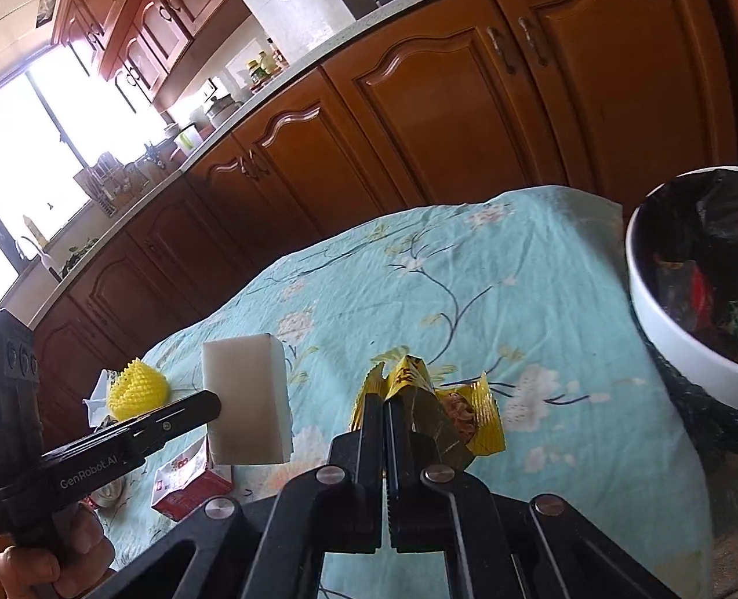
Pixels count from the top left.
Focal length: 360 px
less depth (the point at 381,61 vs the point at 432,499): The point at 432,499.
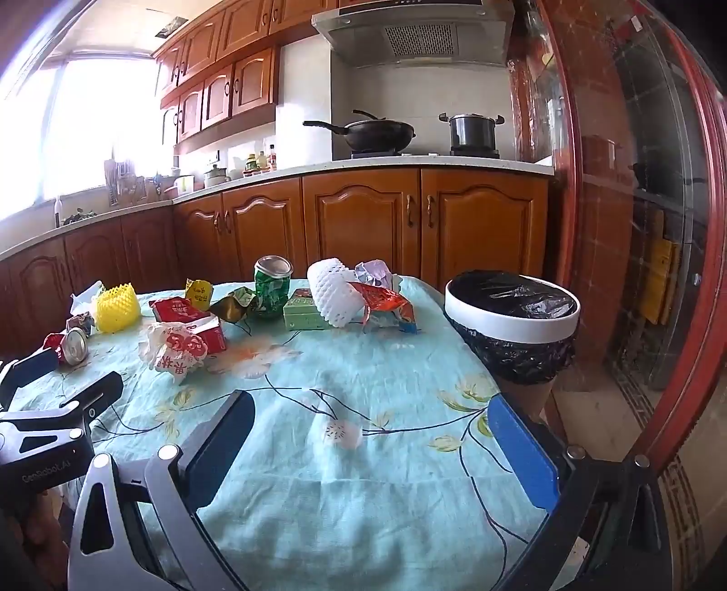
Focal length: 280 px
less depth (the point at 267,89 vs the point at 479,230): The point at 479,230.
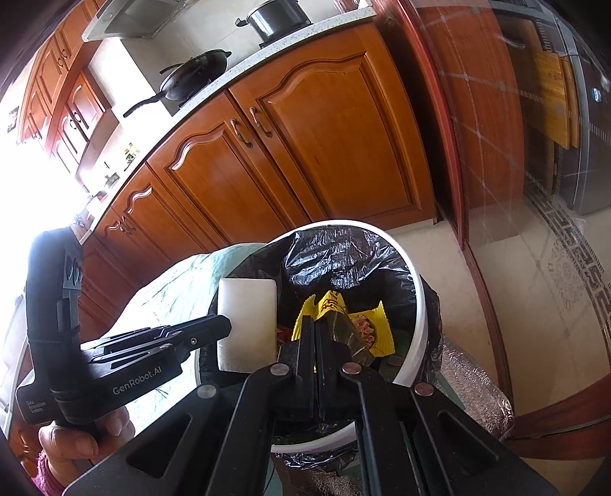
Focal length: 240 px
less depth (the point at 267,385 vs the point at 313,121): The point at 267,385.
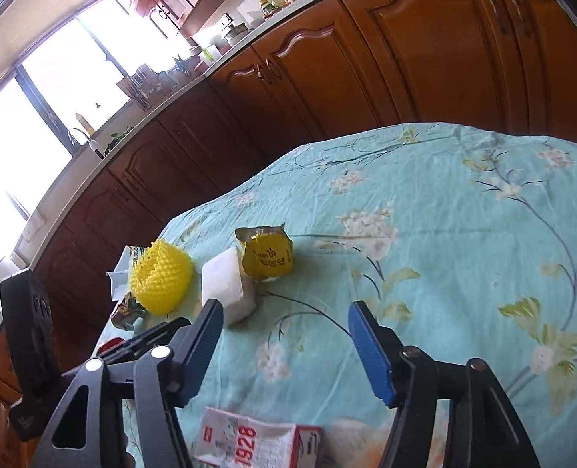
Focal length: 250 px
less depth (the point at 268,157 vs the point at 430,236): The point at 430,236.
